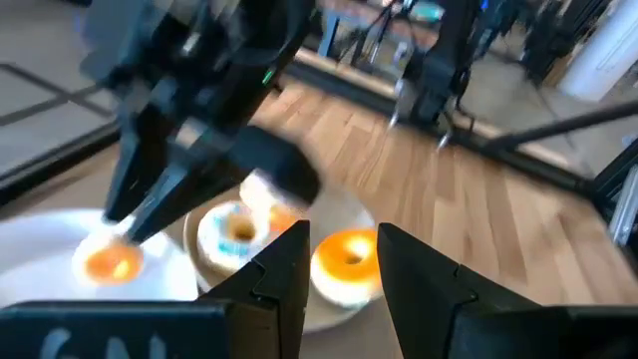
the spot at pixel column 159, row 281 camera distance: 27.5 centimetres
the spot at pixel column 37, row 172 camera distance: 32.5 centimetres
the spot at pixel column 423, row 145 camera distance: 63.2 centimetres
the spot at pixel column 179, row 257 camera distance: 27.9 centimetres
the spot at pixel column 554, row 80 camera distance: 499.5 centimetres
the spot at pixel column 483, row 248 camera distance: 44.2 centimetres
